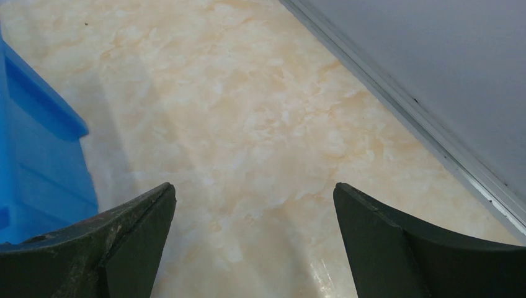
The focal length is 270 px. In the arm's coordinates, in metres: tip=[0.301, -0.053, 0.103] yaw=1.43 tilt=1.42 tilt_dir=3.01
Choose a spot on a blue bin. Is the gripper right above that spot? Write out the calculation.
Blue bin: pixel (48, 198)
Going straight down, the gripper lands at: (261, 230)
Error right in the image ≈ -0.124 m
Error up in the image ≈ -0.002 m
Image right, in the arm's axes = (cos(yaw), sin(yaw)) = (cos(1.43), sin(1.43)) = (0.140, 0.990)
Image up, in the arm's axes = (-sin(yaw), cos(yaw)) = (-0.990, 0.140)
Move = error right × image right + error up × image up = -0.124 × (0.140, 0.990) + (-0.002) × (-0.990, 0.140) = (-0.015, -0.123) m
Target = tip + move = (0.301, -0.053) + (-0.015, -0.123) = (0.286, -0.176) m
Distance to move = √((-0.015)² + (-0.123)²) = 0.124 m
Lined up (within 0.02 m)? 0.124 ≥ 0.02, so no
